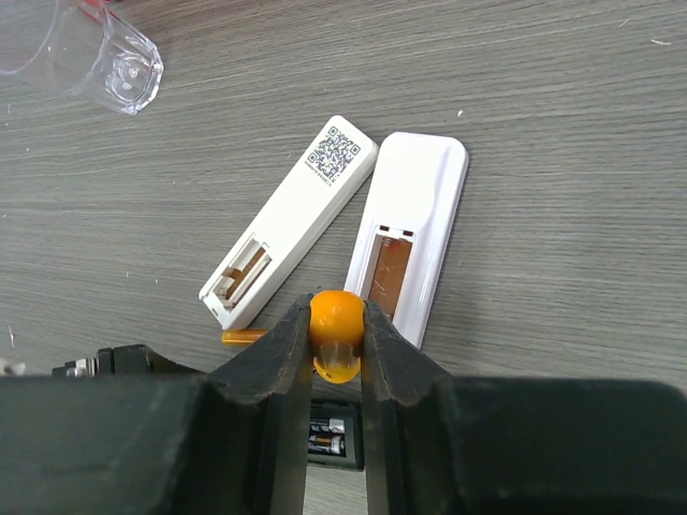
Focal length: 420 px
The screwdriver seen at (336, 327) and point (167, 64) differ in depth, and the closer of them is the screwdriver seen at (336, 327).
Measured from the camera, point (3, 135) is 44.4 cm away.
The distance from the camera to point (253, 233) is 26.3 cm.
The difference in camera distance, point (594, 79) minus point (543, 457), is 17.9 cm.
